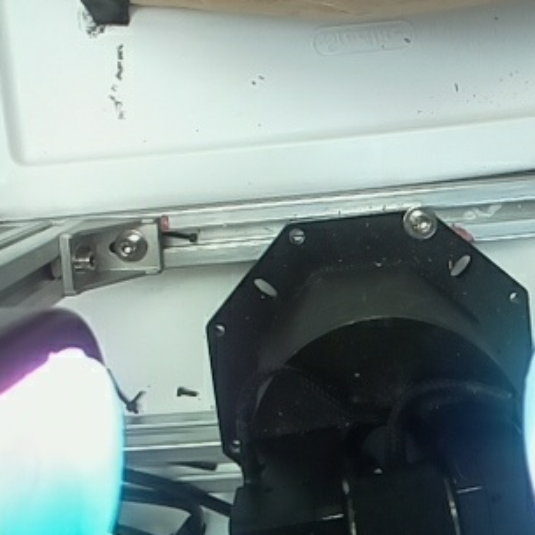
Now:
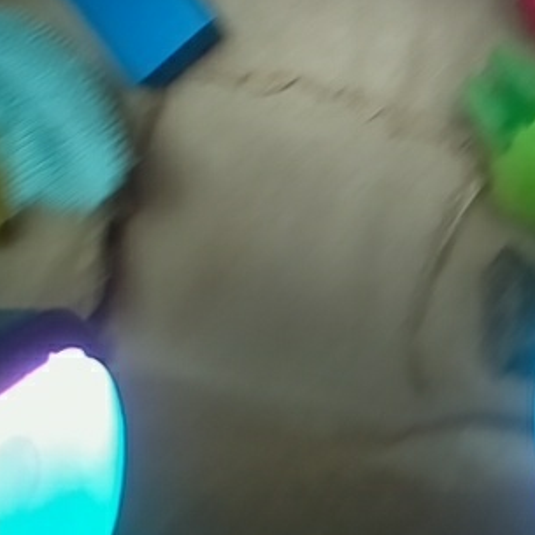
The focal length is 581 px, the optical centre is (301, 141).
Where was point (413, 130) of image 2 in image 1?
out of view
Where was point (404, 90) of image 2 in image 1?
out of view
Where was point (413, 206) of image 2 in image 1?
out of view
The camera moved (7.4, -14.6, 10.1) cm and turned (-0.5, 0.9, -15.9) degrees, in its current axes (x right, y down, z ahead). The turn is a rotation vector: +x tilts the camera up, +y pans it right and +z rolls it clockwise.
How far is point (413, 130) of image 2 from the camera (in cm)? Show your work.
Match in image 1: out of view, so can't triangulate
Estimated depth ≈ 18.6 cm
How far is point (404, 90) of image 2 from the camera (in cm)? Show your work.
Match in image 1: out of view, so can't triangulate
Estimated depth ≈ 18.5 cm
